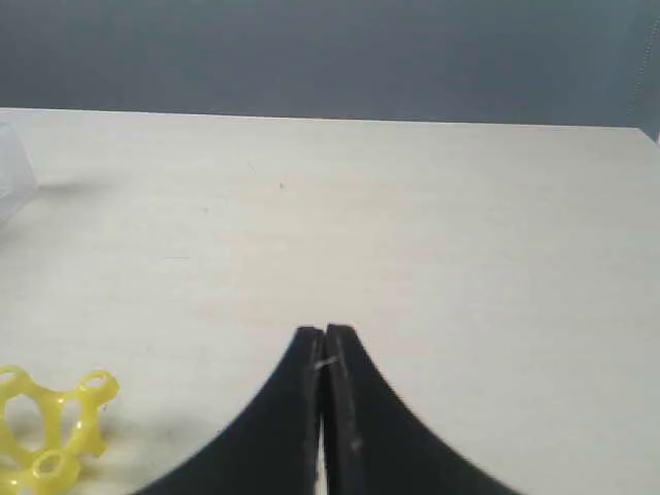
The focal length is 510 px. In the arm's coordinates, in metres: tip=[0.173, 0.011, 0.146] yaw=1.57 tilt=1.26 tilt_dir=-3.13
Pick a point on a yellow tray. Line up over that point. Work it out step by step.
Yellow tray: pixel (52, 427)
Spot straight below the gripper: below the picture
Error right in the picture ≈ -0.154 m
Error up in the picture ≈ 0.081 m
Picture right, in the arm's axes = (cos(yaw), sin(yaw)) = (cos(1.57), sin(1.57)) = (0.001, 1.000)
Picture up, in the arm's axes = (-sin(yaw), cos(yaw)) = (-1.000, 0.001)
Move = error right × picture right + error up × picture up = -0.154 × (0.001, 1.000) + 0.081 × (-1.000, 0.001) = (-0.081, -0.154) m
New position = tip + move = (0.173, 0.011) + (-0.081, -0.154) = (0.092, -0.143) m
Distance to move = √((-0.081)² + (-0.154)²) = 0.174 m
Lined up to begin with (within 0.02 m)? 0.174 ≥ 0.02, so no
